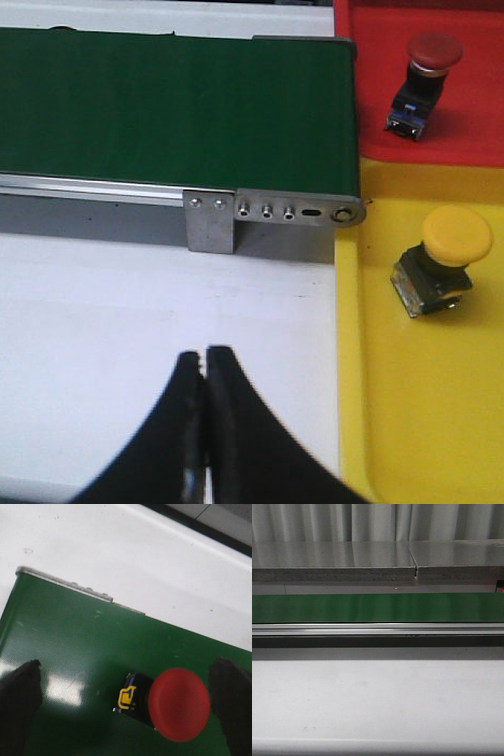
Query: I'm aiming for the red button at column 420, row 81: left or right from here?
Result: For the red button at column 420, row 81, it's right.
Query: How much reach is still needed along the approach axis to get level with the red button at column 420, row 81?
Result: Roughly 317 mm ahead of the tips.
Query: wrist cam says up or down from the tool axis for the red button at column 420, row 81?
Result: Shift up.
